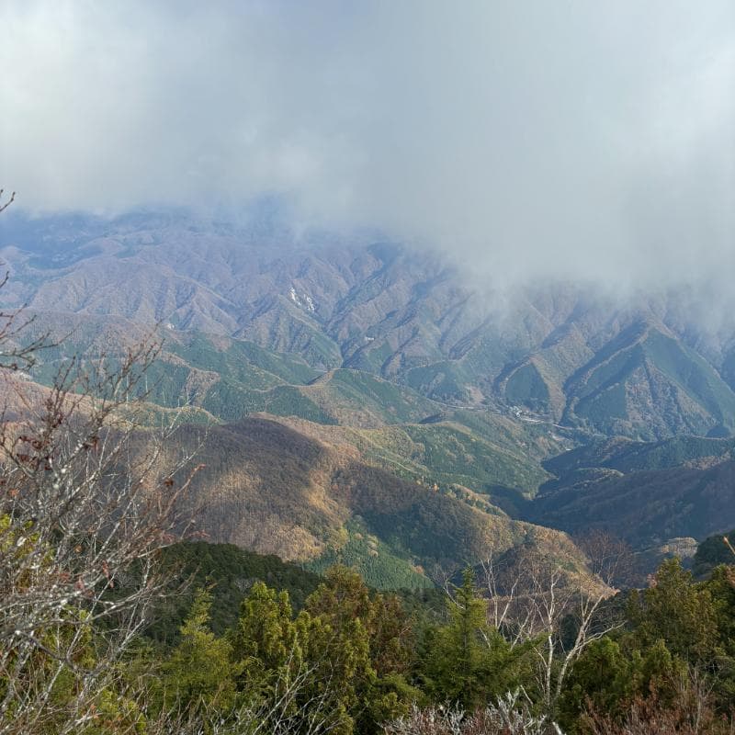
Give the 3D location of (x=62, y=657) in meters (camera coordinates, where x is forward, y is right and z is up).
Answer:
(6.90, -3.99, -3.80)

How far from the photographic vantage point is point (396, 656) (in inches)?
1313

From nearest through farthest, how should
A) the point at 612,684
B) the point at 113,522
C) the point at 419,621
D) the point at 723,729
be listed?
the point at 113,522
the point at 723,729
the point at 612,684
the point at 419,621

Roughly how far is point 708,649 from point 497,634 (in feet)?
59.4

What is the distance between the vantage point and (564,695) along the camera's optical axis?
79.5 ft

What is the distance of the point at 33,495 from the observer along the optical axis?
812 cm

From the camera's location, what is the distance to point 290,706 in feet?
87.0

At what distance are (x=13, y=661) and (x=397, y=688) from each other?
22.4 m

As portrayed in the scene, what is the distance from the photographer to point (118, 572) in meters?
8.59

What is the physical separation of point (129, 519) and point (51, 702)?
5.75m

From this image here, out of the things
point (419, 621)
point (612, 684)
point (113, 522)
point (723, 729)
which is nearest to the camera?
point (113, 522)

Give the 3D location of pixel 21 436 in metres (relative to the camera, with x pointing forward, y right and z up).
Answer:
(7.04, -4.62, -0.93)

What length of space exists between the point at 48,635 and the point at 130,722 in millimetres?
3995

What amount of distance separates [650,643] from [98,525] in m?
41.0

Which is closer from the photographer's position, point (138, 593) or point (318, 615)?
point (138, 593)

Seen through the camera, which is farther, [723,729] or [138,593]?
[723,729]

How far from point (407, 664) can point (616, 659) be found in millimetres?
13251

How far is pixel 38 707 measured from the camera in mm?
9047

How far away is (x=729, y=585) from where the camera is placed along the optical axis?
4075cm

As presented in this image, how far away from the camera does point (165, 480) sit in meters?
8.04

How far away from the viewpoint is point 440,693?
27.0 m

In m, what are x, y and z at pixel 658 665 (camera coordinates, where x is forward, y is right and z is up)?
(21.34, 11.78, -12.08)

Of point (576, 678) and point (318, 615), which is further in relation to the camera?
point (318, 615)
